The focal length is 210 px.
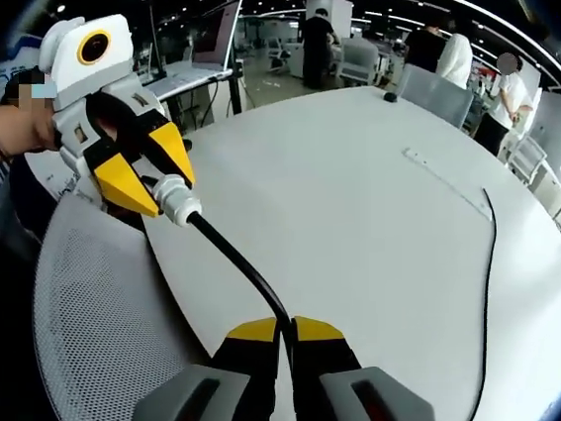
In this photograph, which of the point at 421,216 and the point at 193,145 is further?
the point at 193,145

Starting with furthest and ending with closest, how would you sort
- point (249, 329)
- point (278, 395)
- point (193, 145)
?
point (193, 145) → point (278, 395) → point (249, 329)

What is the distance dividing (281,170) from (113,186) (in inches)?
13.20

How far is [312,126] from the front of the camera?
0.540 metres

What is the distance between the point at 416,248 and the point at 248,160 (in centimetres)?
35.9

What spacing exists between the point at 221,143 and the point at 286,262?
35.1 cm

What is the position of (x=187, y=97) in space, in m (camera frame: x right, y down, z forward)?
(-1.128, -1.387, 2.110)

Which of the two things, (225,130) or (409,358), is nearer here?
(409,358)

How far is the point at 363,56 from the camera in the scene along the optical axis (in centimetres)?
200.8

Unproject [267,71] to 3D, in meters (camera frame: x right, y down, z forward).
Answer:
(-0.282, -3.135, 3.985)

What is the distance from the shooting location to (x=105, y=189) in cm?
9.2

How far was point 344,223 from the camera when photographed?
0.318 meters

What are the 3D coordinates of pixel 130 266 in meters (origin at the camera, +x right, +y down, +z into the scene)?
(-0.217, 0.080, 0.238)

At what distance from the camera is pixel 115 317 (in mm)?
159

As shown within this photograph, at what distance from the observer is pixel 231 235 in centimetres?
30.5

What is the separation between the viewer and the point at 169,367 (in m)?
0.166

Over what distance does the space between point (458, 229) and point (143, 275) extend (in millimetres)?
561

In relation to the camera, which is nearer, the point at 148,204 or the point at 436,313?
the point at 148,204

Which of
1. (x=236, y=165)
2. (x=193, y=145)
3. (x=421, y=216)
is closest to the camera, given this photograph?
(x=421, y=216)

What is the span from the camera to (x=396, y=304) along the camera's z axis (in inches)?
8.88

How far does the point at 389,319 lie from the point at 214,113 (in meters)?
2.066

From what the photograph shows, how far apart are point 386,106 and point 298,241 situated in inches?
29.91

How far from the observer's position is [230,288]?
24.9cm
